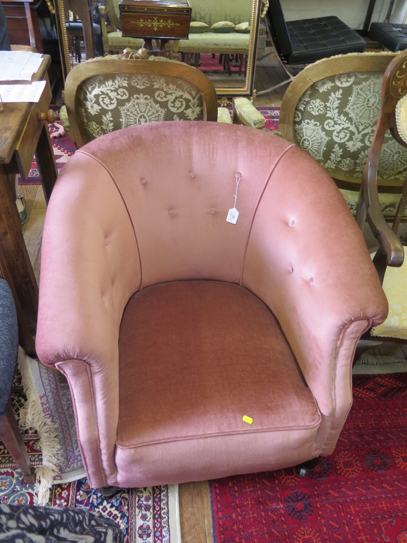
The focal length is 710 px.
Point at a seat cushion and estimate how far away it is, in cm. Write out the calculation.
Pixel: (206, 386)
Opposite edges: (148, 287), (255, 470)
Apparent size = √((255 - 148)² + (470 - 287)²) = 212 px
Physical size ≈ 56.1 cm
Depth = focal length × physical size / apparent size = 710 × 56.1 / 212 = 187.9 cm
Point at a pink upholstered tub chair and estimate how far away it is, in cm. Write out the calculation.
Pixel: (202, 303)
Opposite edges: (180, 123), (221, 476)
Apparent size = √((221 - 180)² + (476 - 123)²) = 355 px
Physical size ≈ 95.6 cm
Depth = focal length × physical size / apparent size = 710 × 95.6 / 355 = 191.2 cm
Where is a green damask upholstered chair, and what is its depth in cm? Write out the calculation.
Pixel: (141, 96)
Opposite edges: (65, 96), (249, 101)
Apparent size = √((249 - 65)² + (101 - 96)²) = 184 px
Physical size ≈ 56.9 cm
Depth = focal length × physical size / apparent size = 710 × 56.9 / 184 = 219.6 cm
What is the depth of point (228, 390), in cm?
187.1
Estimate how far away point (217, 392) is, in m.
1.87
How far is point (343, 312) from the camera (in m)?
1.78
